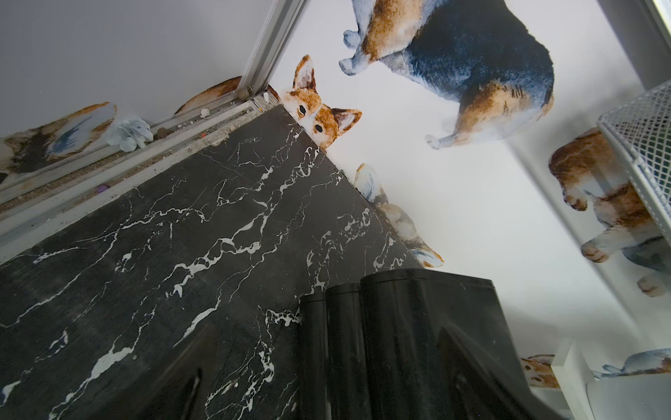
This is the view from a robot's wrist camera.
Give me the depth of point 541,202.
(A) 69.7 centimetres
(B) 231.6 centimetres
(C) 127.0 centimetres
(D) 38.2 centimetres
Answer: (D) 38.2 centimetres
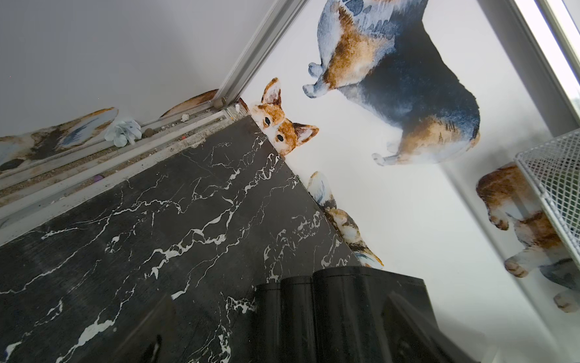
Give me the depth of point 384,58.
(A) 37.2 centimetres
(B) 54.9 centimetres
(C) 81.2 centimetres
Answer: (A) 37.2 centimetres
